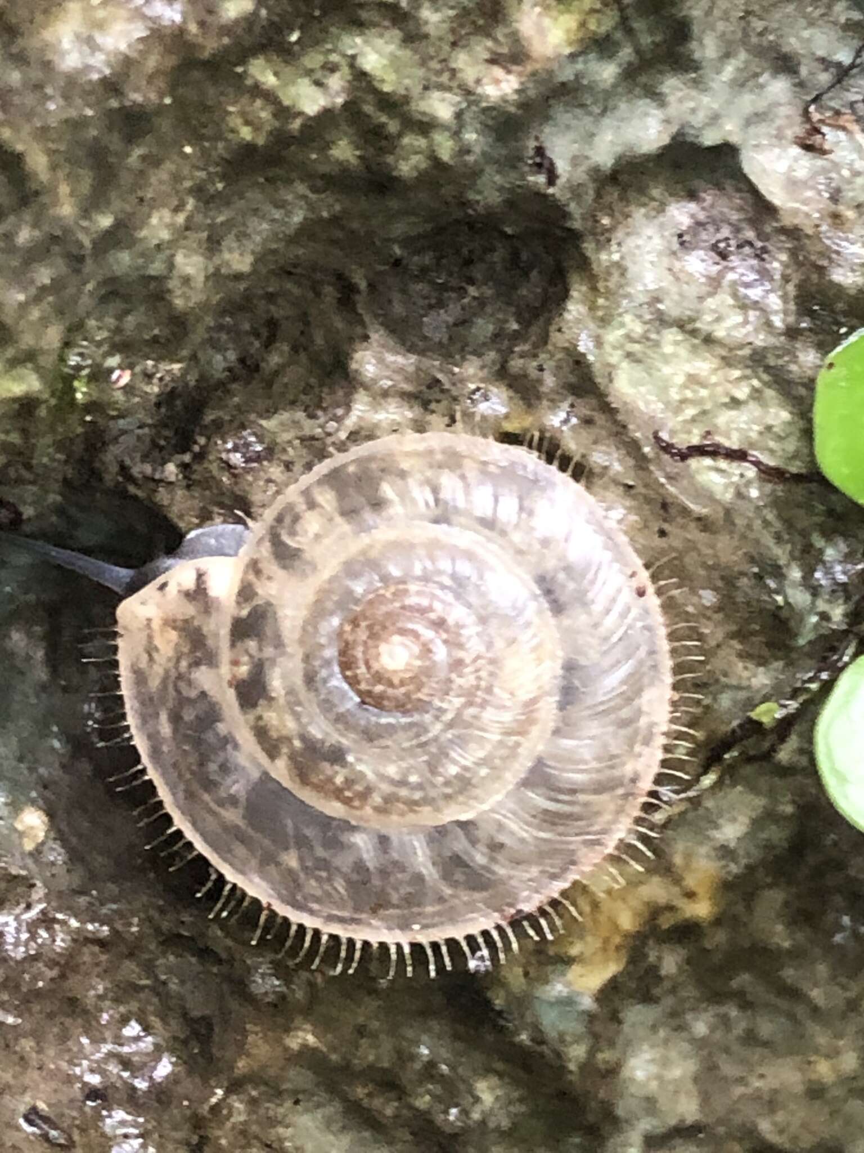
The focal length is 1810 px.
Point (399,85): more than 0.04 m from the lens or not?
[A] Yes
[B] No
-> A
